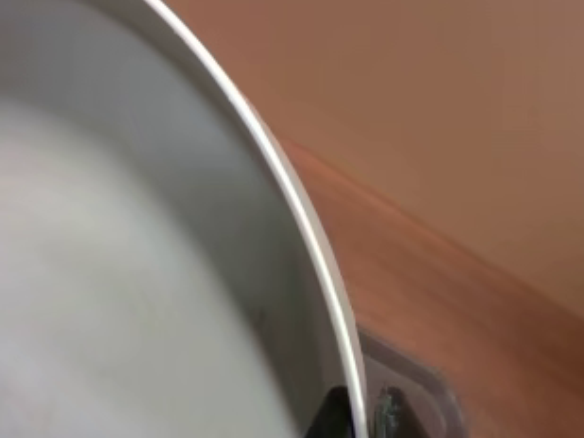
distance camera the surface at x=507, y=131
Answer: 0.598 m
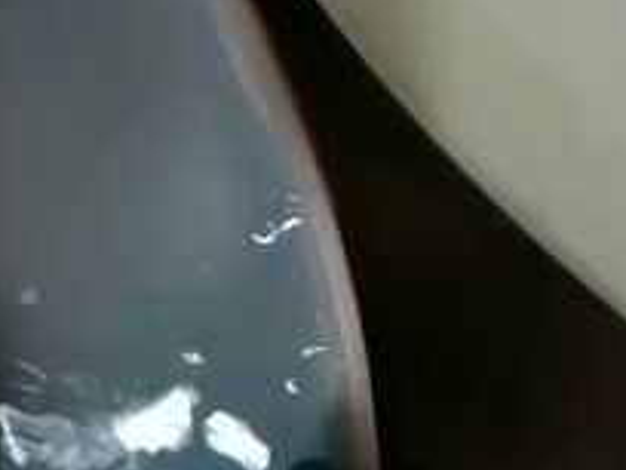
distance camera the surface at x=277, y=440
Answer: 0.096 m
